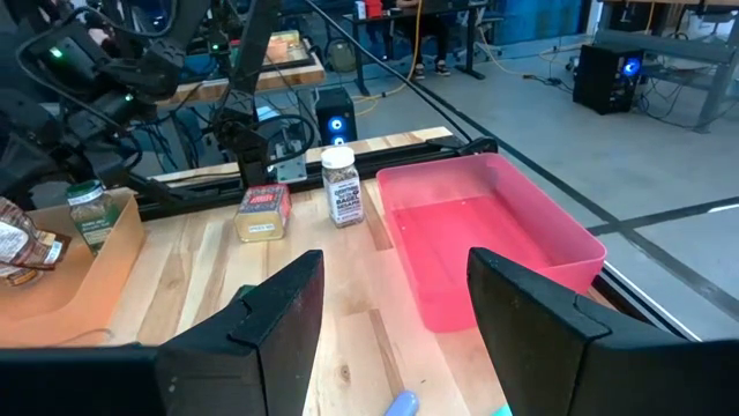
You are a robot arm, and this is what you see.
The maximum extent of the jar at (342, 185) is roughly 11.6 cm.
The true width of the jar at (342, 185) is 4.8 cm.
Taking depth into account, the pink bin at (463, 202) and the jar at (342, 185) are 20.6 cm apart.
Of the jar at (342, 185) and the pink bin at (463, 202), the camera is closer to the jar.
